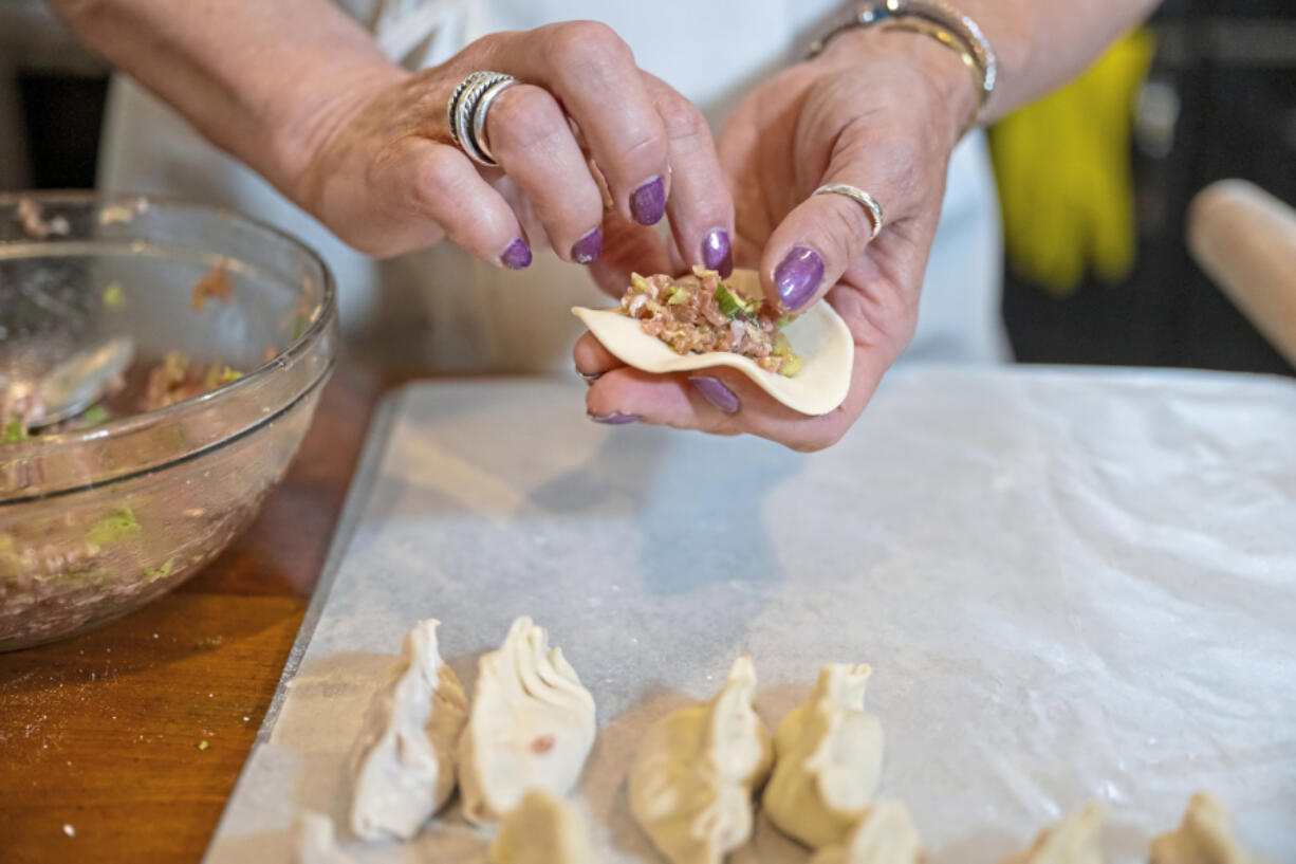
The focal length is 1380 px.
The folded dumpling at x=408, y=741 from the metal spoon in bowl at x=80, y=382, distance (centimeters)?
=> Around 22.3 centimetres
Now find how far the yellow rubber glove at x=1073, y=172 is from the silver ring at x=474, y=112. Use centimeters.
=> Around 70.8 centimetres
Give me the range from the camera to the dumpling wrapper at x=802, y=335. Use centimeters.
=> Around 43.9 centimetres
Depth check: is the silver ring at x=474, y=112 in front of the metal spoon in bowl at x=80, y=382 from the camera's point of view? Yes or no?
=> Yes
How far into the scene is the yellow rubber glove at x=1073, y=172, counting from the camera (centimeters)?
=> Around 99.2 centimetres
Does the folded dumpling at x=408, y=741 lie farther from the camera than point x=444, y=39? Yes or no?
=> No
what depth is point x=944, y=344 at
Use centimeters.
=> Around 59.9 centimetres
